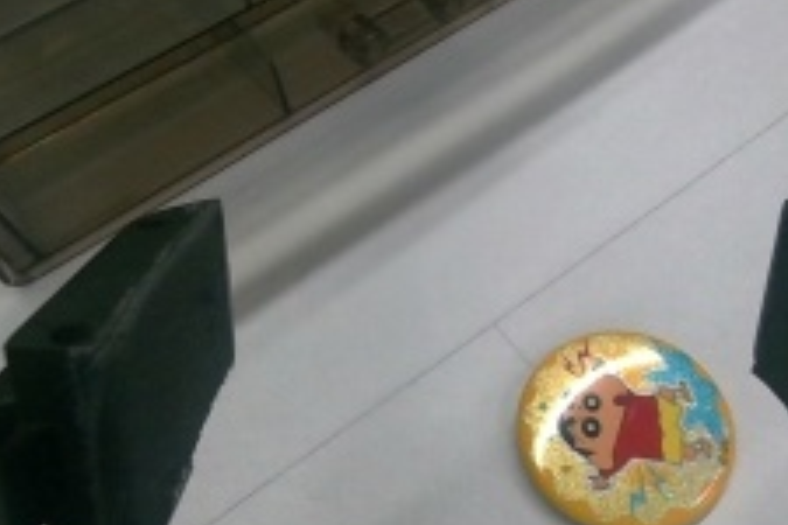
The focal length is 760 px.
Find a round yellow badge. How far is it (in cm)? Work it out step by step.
Location: (625, 418)
Opposite edges: (520, 435), (733, 435)
Apparent span = 733 - 520 = 213 px
Real span ≈ 4.3 cm
Distance from the camera = focal length × real span / apparent span = 760 × 4.3 / 213 = 15.3 cm
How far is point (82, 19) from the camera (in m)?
0.149
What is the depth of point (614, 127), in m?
0.197
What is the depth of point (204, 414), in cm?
9.8
